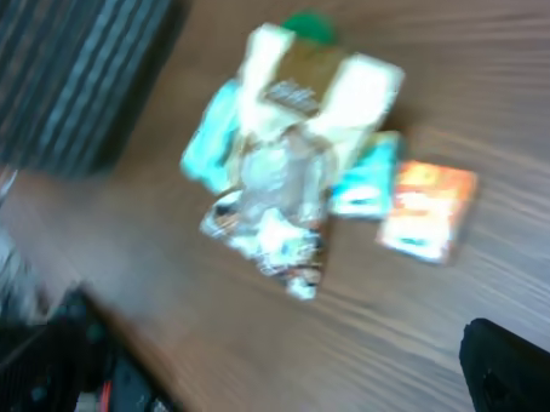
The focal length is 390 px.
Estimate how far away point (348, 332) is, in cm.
34.4
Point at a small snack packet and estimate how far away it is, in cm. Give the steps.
Location: (434, 187)
Edge pixels: (412, 253), (441, 166)
Apparent size = sqrt((441 - 412)^2 + (253 - 166)^2) = 92 px
Physical size: about 7.5 cm
Distance from the camera = focal length * physical size / apparent size = 390 * 7.5 / 92 = 31.8 cm
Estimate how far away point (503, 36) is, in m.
0.34
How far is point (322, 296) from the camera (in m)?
0.37
